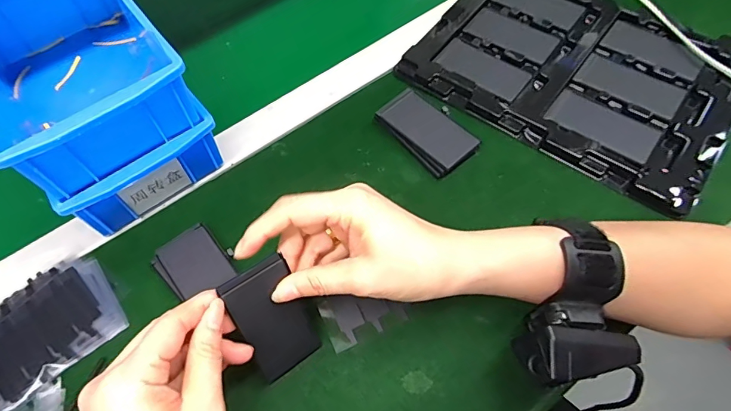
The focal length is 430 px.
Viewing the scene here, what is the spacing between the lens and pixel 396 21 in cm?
64.5

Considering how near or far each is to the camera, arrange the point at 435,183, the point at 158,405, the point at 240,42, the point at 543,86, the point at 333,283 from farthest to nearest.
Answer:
the point at 240,42
the point at 543,86
the point at 435,183
the point at 333,283
the point at 158,405

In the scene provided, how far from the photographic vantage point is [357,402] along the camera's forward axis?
0.301 meters

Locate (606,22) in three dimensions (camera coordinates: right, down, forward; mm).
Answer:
(253, -195, 481)

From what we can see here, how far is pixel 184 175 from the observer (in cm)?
36.0

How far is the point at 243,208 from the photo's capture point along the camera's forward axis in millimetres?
366

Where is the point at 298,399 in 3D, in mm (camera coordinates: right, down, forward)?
(-47, 133, 301)

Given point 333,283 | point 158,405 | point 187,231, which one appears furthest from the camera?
point 187,231

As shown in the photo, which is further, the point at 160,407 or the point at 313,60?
the point at 313,60

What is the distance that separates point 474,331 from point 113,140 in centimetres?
29.3

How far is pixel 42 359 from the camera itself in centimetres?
29.9

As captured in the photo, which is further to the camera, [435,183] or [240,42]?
[240,42]

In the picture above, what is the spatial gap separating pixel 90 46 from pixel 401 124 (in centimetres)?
29.7

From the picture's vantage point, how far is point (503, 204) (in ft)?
1.246

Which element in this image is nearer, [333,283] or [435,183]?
[333,283]

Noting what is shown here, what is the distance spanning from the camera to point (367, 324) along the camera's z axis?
0.325 meters

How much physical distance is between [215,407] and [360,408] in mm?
114

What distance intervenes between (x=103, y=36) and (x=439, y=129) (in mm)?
325

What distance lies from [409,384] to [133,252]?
243mm

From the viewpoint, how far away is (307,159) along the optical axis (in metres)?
0.394

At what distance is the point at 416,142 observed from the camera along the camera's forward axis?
39.0cm

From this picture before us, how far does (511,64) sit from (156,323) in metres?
0.402

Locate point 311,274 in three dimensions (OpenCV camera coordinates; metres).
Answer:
(-0.033, 0.042, 0.265)
